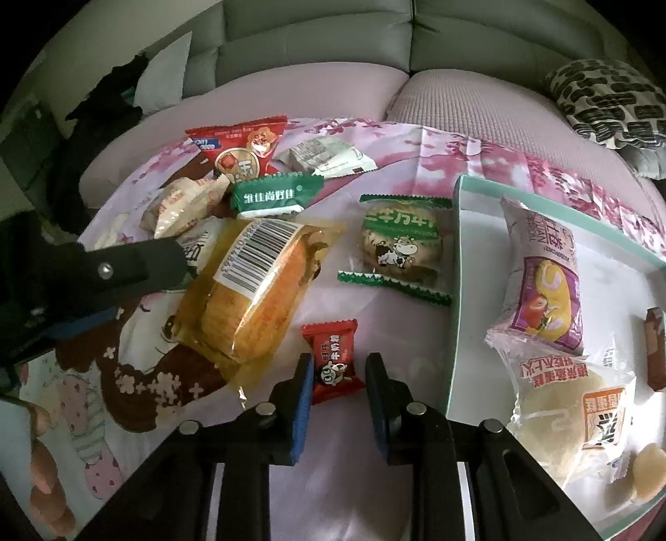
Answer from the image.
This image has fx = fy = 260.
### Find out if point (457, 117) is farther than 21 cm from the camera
Yes

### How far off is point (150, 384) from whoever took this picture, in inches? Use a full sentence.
Seen from the camera, point (150, 384) lies at a depth of 5.2 in.

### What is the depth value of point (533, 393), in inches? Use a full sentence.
The distance between the lens and point (533, 393) is 2.8 in.

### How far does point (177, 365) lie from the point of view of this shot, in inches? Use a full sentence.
Point (177, 365) sits 5.4 in from the camera.

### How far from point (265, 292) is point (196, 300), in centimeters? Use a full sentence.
The distance from point (196, 300) to point (265, 292) is 3.9 cm.

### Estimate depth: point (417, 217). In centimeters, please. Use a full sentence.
The distance from the camera to point (417, 217) is 14.3 cm.

